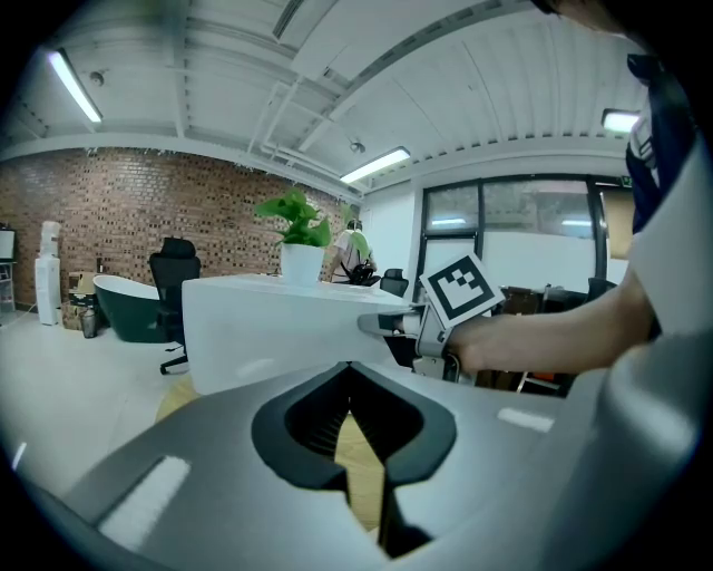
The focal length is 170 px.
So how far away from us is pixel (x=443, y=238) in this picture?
Somewhere near 244.5 centimetres.

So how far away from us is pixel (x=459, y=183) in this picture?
Somewhere near 218.6 centimetres.

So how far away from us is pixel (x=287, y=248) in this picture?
Somewhere near 33.1 centimetres.

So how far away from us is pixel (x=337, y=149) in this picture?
Somewhere near 226.6 centimetres.

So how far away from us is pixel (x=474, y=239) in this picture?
Somewhere near 210.1 centimetres.

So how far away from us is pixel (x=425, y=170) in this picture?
Somewhere near 227.7 centimetres.

